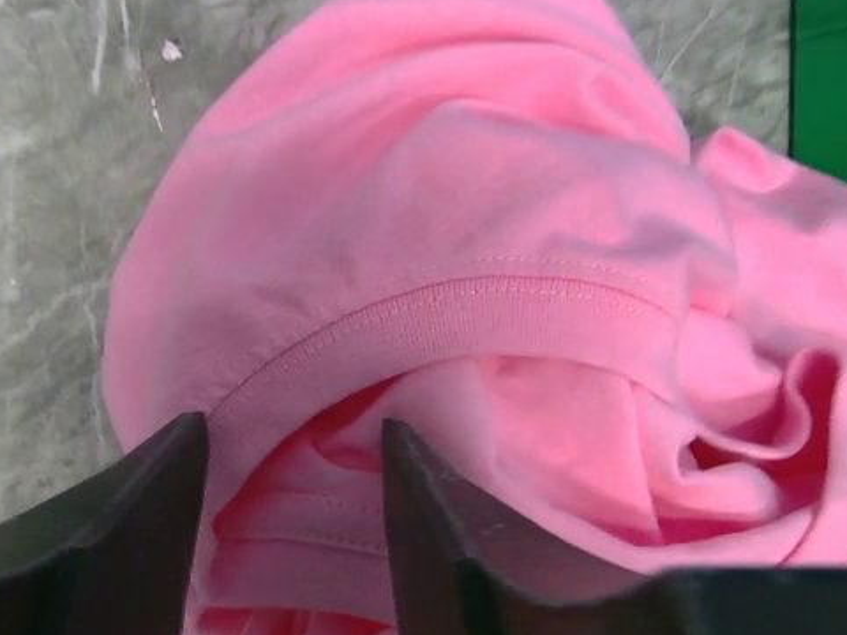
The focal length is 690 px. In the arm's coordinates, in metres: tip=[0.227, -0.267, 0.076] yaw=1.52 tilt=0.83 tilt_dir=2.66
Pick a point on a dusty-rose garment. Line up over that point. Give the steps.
Dusty-rose garment: pixel (447, 221)
Going straight down, the gripper lands at: (293, 432)
Error right in the image ≈ 0.033 m
Error up in the image ≈ 0.046 m
Image right, in the arm's axes = (cos(yaw), sin(yaw)) = (cos(1.52), sin(1.52)) = (0.051, 0.999)
Image up, in the arm's axes = (-sin(yaw), cos(yaw)) = (-0.999, 0.051)
Move = error right × image right + error up × image up = 0.033 × (0.051, 0.999) + 0.046 × (-0.999, 0.051) = (-0.044, 0.035) m
Goal = tip + move = (0.227, -0.267) + (-0.044, 0.035) = (0.183, -0.232) m
Distance to move = √((-0.044)² + 0.035²) = 0.056 m
Lined up before moving (within 0.02 m)? 0.056 ≥ 0.02, so no
